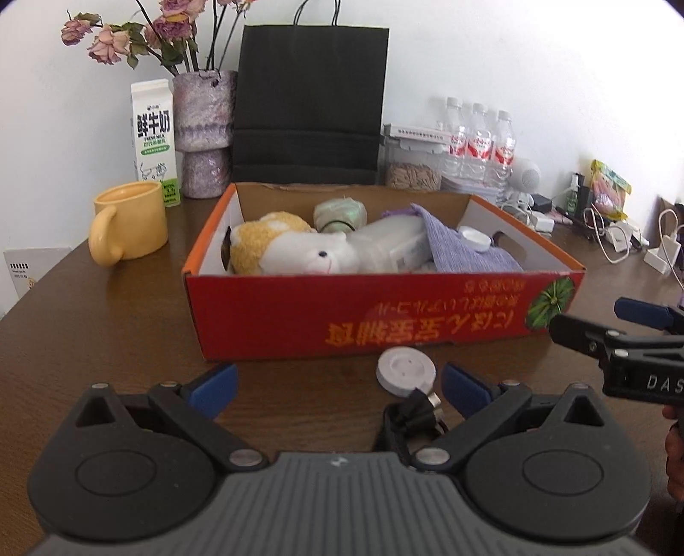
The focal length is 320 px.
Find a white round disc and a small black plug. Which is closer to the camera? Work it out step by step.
White round disc: pixel (406, 370), depth ≈ 20.5 cm
Small black plug: pixel (417, 413), depth ≈ 16.9 cm
Compare the depths: 16.9 < 20.5
Answer: small black plug
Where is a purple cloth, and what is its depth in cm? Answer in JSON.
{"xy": [462, 248], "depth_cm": 25.0}
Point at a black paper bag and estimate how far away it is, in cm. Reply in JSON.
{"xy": [310, 103], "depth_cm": 46.9}
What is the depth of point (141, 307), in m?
0.253
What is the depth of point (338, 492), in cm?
5.0
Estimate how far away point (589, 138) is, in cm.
58.8
